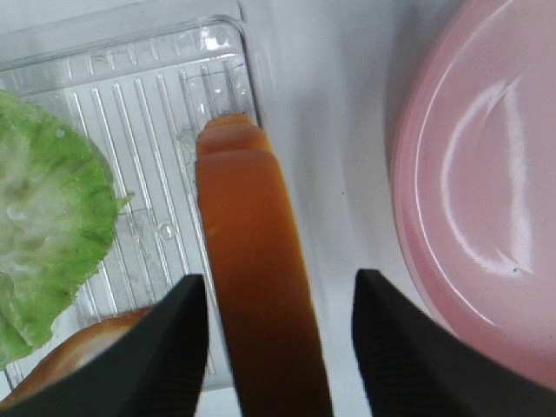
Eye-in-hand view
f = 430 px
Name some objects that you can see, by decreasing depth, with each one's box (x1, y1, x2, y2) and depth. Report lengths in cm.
1. clear plastic tray: [0, 1, 256, 388]; 21.1 cm
2. green lettuce leaf: [0, 90, 122, 368]; 20.9 cm
3. pink plate: [392, 0, 556, 388]; 20.6 cm

